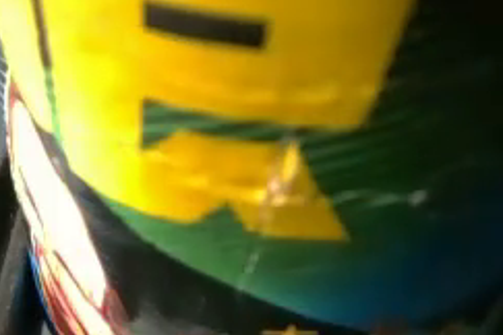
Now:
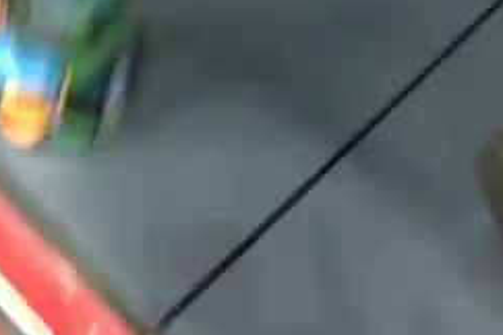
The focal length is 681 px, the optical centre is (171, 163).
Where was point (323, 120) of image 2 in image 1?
out of view
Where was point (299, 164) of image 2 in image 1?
out of view
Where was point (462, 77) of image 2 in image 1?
out of view
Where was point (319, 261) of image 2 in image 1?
out of view
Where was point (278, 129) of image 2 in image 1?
out of view
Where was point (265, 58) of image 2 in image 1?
out of view
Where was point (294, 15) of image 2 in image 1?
out of view
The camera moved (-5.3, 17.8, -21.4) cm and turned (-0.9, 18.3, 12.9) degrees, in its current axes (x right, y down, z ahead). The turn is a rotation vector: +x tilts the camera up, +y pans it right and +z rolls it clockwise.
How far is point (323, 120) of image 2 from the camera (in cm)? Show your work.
Match in image 1: out of view, so can't triangulate
Estimated depth ≈ 31.8 cm
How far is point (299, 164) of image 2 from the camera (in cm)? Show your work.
Match in image 1: out of view, so can't triangulate
Estimated depth ≈ 30.3 cm
